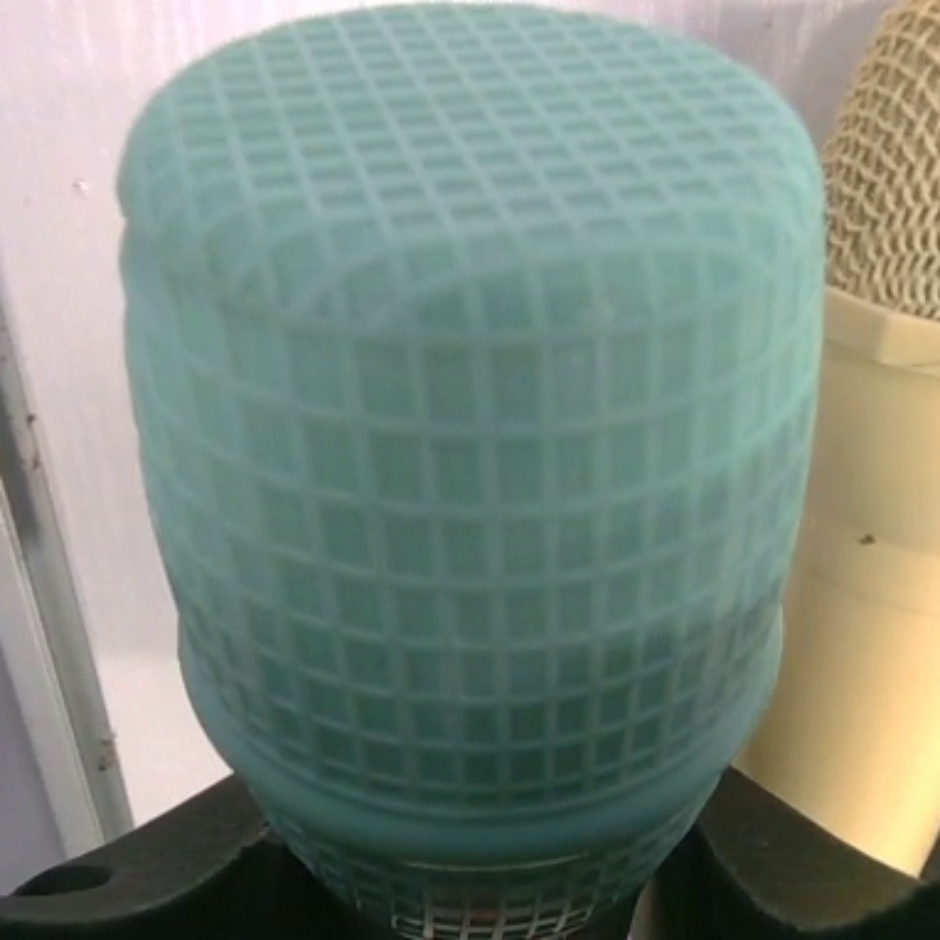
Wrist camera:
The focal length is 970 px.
<question>Tell me the gap between the fingertips and the microphone at (x=473, y=269). No need to be exact. Spell it out.</question>
<answer>eleven centimetres</answer>
